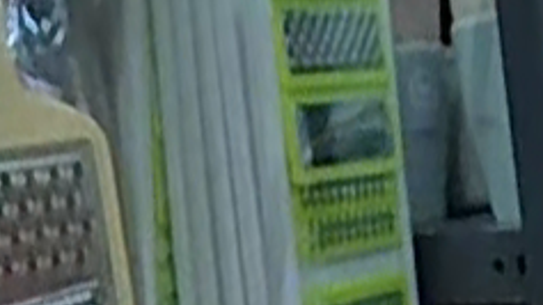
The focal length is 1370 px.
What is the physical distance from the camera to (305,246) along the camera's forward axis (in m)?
0.752

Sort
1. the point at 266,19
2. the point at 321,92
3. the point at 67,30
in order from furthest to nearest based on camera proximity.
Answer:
the point at 321,92, the point at 67,30, the point at 266,19

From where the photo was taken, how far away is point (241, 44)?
72.2 cm

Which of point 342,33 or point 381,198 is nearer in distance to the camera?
point 381,198

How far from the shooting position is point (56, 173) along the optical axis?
75.6 cm

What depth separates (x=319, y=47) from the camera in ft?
3.347

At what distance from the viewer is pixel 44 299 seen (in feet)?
2.444

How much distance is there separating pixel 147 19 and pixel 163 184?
0.308 ft

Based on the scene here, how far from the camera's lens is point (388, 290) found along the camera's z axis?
766mm

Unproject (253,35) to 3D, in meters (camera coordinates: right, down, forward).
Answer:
(-0.009, -0.060, 0.712)

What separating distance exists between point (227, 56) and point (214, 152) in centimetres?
5.4

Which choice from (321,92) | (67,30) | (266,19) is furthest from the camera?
(321,92)

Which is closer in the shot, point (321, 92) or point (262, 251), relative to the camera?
point (262, 251)

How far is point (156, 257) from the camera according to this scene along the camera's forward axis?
79.0cm

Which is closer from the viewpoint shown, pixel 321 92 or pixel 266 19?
pixel 266 19

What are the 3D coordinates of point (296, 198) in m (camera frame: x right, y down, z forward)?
(0.013, 0.024, 0.716)

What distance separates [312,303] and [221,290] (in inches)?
2.39

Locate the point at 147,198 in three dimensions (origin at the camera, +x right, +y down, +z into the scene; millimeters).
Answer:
(-71, 26, 787)

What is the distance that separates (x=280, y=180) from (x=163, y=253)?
0.112 meters

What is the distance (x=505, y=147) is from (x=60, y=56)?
251 mm

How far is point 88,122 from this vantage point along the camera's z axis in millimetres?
769

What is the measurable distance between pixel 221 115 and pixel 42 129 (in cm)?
10.5

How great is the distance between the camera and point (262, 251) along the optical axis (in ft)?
2.372
